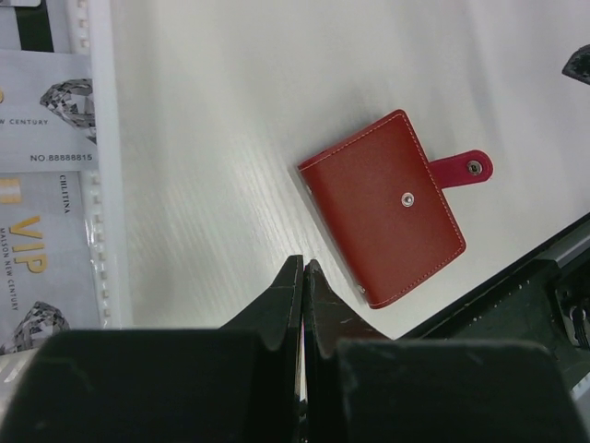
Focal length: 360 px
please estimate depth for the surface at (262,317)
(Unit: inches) I'd estimate 3.4 in.
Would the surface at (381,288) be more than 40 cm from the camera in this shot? nope
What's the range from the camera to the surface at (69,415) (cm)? Roughly 3.0 cm from the viewpoint.
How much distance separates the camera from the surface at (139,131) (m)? The camera is 0.189 m from the surface at (139,131).
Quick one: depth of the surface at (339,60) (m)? Approximately 0.233 m.
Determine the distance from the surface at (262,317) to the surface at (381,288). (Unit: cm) I get 15.7 cm.
